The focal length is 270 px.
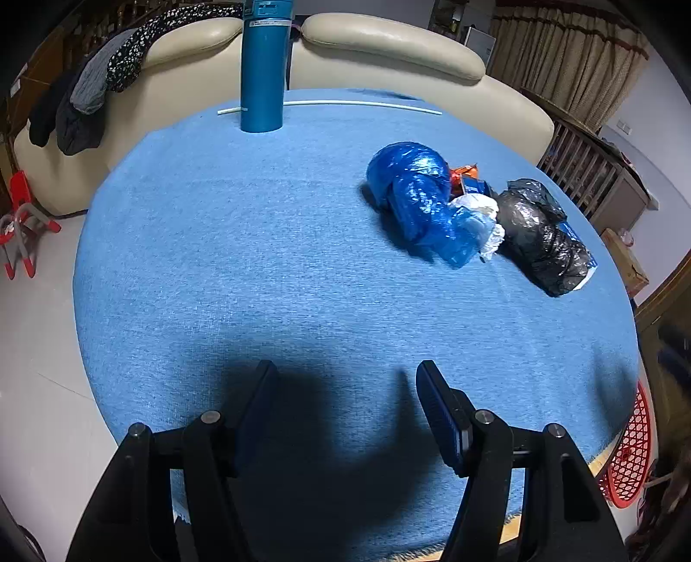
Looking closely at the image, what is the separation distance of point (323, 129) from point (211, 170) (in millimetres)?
188

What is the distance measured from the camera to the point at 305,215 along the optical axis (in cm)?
20.8

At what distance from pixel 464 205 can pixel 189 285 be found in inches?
8.50

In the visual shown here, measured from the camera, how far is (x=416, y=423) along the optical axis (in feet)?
0.414

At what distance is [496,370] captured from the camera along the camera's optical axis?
15.1cm

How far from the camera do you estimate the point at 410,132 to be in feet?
1.295

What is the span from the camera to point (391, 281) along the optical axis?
0.180 meters

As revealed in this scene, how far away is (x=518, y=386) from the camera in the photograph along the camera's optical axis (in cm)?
14.6

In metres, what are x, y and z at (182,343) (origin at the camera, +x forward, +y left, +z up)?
(0.129, 0.092, -0.027)

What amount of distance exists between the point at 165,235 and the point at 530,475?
0.258m

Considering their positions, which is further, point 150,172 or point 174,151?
point 174,151

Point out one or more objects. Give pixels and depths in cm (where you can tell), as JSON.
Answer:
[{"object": "tall teal bottle", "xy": [262, 65]}, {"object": "blue plastic bag", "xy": [416, 197], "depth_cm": 16.4}, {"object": "white crumpled wrapper", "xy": [484, 208], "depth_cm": 18.9}, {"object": "round blue table", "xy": [258, 259], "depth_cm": 17.4}, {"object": "black plastic bag", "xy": [539, 235], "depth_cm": 18.2}, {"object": "white rod", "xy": [337, 103], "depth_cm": 44.9}]

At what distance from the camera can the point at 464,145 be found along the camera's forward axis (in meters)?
0.423

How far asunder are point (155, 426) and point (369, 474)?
11.2 cm

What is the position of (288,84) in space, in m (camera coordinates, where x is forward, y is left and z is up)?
(0.555, 0.157, 0.590)

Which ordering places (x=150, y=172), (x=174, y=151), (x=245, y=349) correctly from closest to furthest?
(x=245, y=349) < (x=150, y=172) < (x=174, y=151)

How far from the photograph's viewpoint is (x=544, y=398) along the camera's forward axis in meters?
0.142

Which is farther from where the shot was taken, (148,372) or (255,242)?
(255,242)
